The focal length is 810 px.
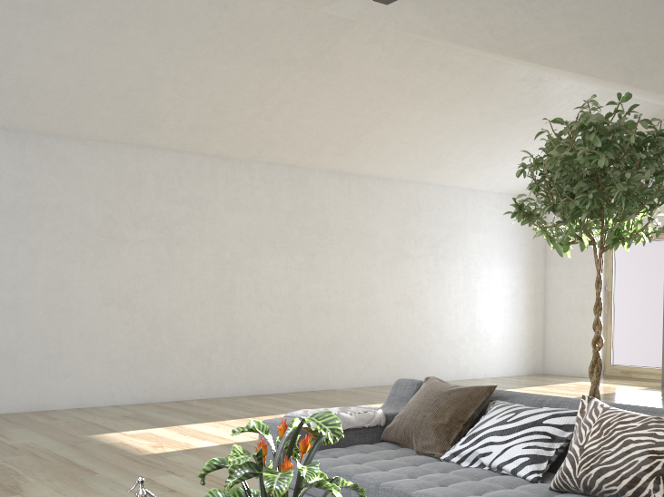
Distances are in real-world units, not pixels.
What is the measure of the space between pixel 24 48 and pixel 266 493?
6.20 metres

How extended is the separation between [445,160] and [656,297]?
3.65 metres

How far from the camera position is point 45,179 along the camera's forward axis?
830 centimetres

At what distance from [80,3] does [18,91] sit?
1.30m

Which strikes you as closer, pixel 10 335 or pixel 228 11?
pixel 228 11

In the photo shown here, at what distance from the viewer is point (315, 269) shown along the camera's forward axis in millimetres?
10142

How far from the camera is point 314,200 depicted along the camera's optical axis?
33.4ft

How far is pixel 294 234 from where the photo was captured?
393 inches

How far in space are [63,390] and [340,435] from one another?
6.97 m

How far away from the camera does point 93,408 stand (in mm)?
8272

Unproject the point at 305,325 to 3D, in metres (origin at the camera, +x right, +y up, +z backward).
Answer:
(-0.33, -0.95, -10.00)

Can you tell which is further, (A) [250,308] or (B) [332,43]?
(A) [250,308]

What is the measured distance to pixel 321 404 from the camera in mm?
8641

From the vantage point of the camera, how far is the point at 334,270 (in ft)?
33.8

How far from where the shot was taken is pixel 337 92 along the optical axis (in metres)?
8.76

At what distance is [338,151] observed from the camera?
9.92 metres

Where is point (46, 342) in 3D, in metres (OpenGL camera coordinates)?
(-2.87, -0.95, -8.18)

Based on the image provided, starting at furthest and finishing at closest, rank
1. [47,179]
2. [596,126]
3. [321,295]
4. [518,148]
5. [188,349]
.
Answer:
[518,148], [321,295], [188,349], [47,179], [596,126]

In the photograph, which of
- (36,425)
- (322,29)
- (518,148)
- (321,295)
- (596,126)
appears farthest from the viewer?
(518,148)

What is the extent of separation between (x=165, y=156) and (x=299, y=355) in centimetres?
283

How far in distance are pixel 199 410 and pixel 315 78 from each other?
3.57 m

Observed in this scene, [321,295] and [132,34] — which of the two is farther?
[321,295]

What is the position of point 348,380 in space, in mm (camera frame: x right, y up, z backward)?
(210, -1709, -10334)
